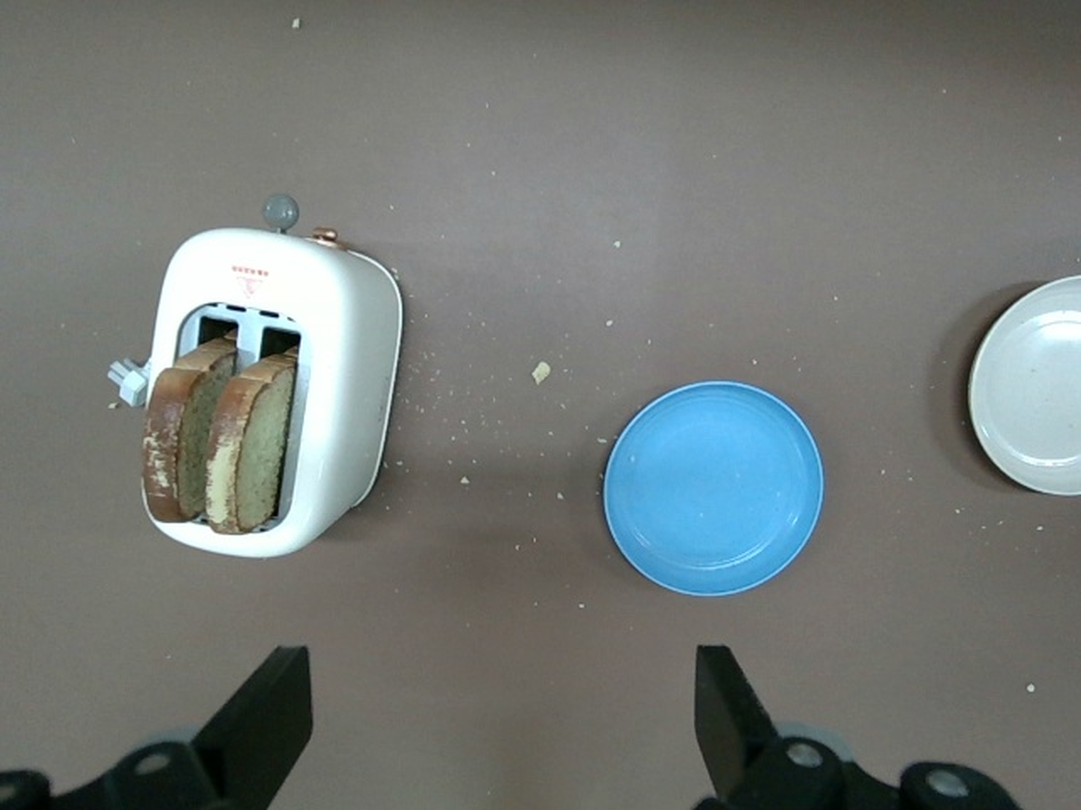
Should a person facing the camera turn right to look at the white toaster @ (282,291)?
Answer:
yes
Sweeping sideways from the photo's centre, which direction gets you to the white toaster @ (282,291) before you hit the edge, left or right?
Answer:
left
